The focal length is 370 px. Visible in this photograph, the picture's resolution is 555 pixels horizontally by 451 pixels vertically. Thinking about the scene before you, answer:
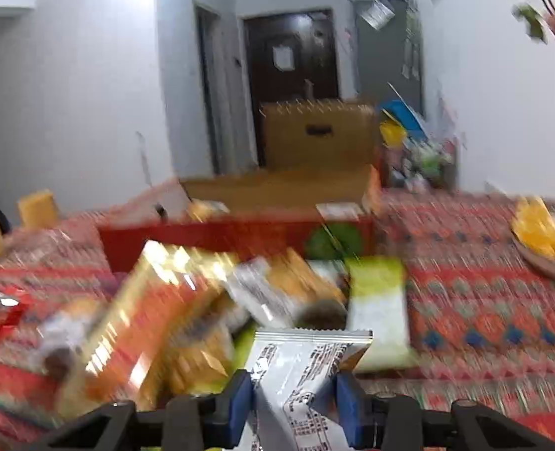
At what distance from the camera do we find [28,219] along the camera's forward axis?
750 millimetres

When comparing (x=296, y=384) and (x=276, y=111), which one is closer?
(x=296, y=384)

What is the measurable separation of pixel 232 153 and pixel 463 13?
319.9cm

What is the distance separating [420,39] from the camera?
2561 mm

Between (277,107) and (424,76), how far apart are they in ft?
6.426

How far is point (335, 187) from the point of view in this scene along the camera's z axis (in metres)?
0.556

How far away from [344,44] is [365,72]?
1.834 metres

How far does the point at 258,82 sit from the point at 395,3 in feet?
7.942

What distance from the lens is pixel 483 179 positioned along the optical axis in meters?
1.423

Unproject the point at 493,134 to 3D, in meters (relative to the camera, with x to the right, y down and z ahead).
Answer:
(0.842, -0.400, 1.269)

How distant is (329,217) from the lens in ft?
1.128

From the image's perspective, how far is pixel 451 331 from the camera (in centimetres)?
26.6

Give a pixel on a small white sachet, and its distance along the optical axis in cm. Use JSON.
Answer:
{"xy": [299, 399], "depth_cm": 12.3}

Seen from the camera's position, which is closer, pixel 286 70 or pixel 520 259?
pixel 520 259

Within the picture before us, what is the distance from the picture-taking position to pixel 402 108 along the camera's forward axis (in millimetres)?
2479

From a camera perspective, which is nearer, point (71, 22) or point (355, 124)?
point (355, 124)

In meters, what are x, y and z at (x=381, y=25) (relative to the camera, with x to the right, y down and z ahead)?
(0.798, -1.657, 2.610)

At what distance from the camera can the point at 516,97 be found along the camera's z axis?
1.010 metres
